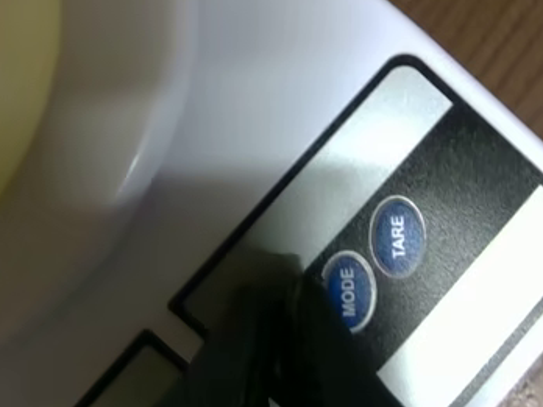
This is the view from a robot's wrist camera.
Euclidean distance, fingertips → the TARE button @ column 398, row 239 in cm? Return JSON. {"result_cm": 2.7}
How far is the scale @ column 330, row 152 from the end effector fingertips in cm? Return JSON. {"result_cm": 3.2}
